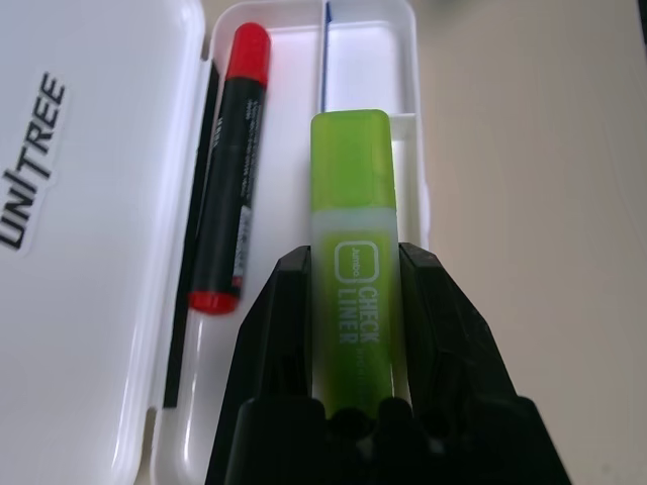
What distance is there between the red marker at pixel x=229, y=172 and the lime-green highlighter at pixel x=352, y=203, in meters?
0.059 m.
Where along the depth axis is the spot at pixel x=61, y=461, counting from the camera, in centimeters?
10.6 cm.
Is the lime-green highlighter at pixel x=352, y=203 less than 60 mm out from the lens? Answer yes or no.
No.
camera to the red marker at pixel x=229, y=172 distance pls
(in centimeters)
14.8 cm.
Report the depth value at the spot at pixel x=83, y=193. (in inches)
4.9 in.
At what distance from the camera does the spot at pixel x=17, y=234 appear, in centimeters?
10.7 cm.
